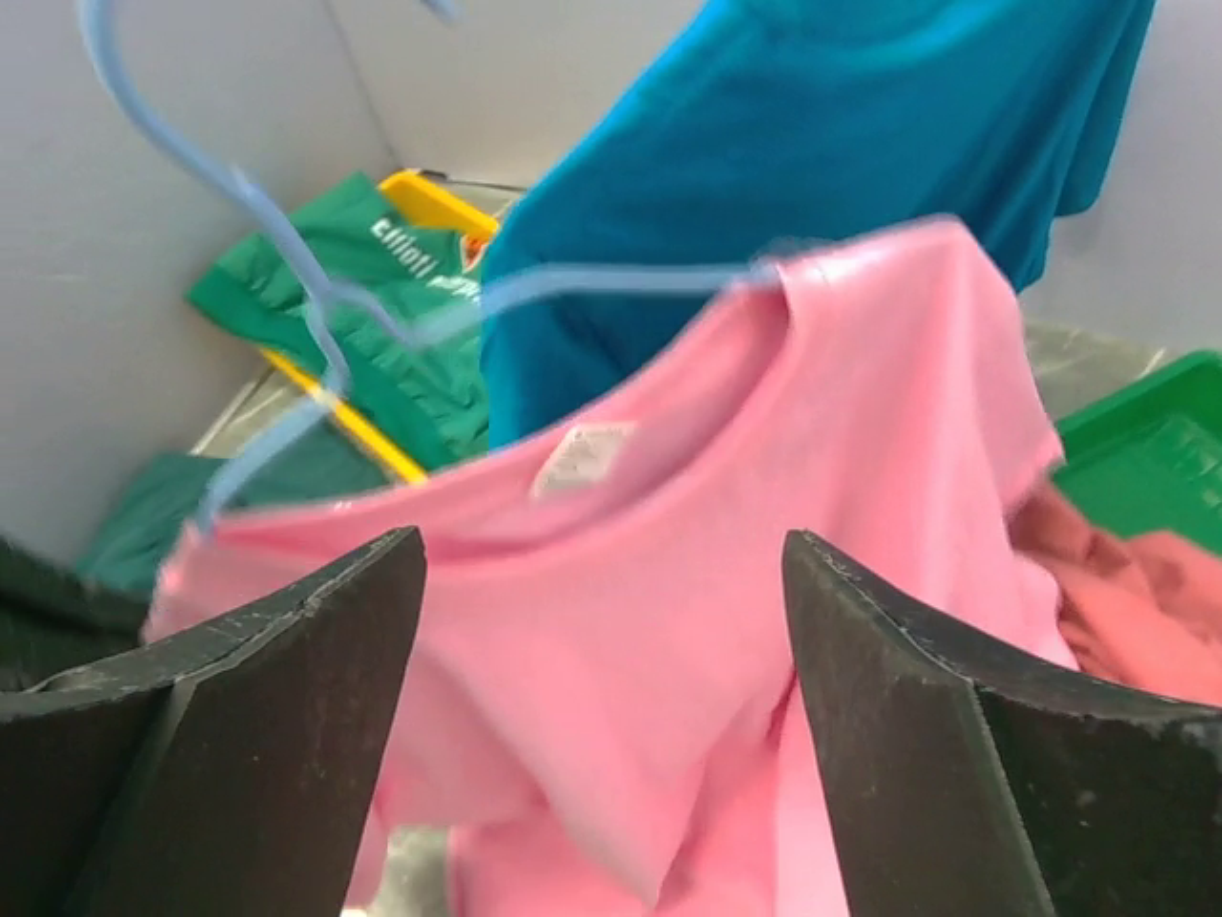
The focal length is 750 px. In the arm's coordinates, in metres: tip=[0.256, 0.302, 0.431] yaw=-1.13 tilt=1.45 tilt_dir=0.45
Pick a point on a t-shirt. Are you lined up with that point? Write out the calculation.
T-shirt: pixel (791, 119)
Spot straight below the gripper: (705, 805)
Offset right in the image ~ 0.064 m
Offset up in the image ~ 0.215 m
Image right, in the arm's axes = (cos(yaw), sin(yaw)) = (cos(-1.13), sin(-1.13)) = (0.427, -0.904)
Image up, in the arm's axes = (-sin(yaw), cos(yaw)) = (0.904, 0.427)
Move = offset right * image right + offset up * image up = 0.064 * (0.427, -0.904) + 0.215 * (0.904, 0.427) = (0.222, 0.034) m
New position = tip + move = (0.256, 0.302) + (0.222, 0.034) = (0.478, 0.336) m
Length of the move = sqrt(0.222**2 + 0.034**2) = 0.225 m
Lined up (within 0.02 m)? 0.225 >= 0.02, so no
